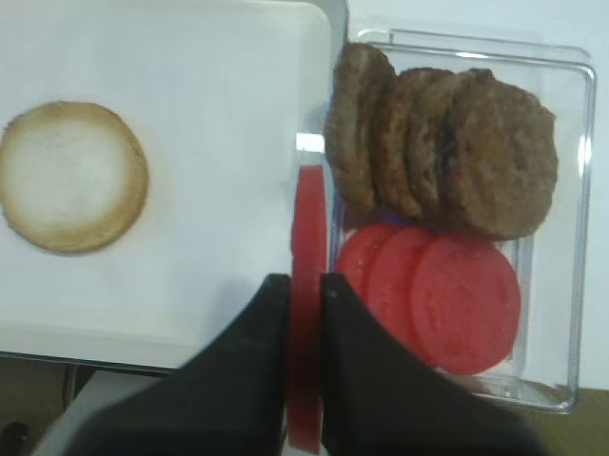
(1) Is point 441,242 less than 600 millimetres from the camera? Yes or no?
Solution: Yes.
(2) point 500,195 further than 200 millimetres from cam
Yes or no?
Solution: Yes.
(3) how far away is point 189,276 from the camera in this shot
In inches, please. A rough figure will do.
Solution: 12 inches.
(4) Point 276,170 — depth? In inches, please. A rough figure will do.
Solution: 12 inches.
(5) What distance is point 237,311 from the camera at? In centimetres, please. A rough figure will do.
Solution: 30 centimetres.
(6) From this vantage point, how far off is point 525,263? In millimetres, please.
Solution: 297 millimetres.
